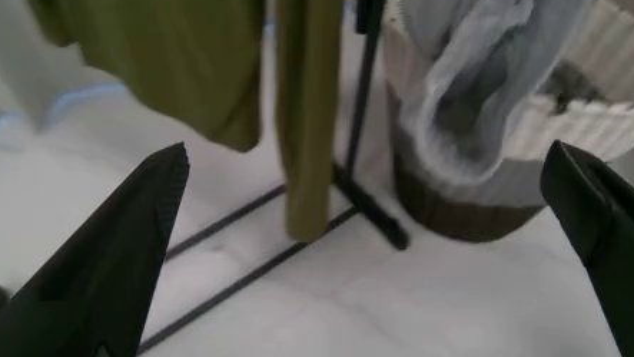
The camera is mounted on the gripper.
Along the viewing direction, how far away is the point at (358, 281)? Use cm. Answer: 96.5 cm.
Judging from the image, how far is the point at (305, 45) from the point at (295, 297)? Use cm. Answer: 67.3 cm.
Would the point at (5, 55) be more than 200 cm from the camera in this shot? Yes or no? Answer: No.
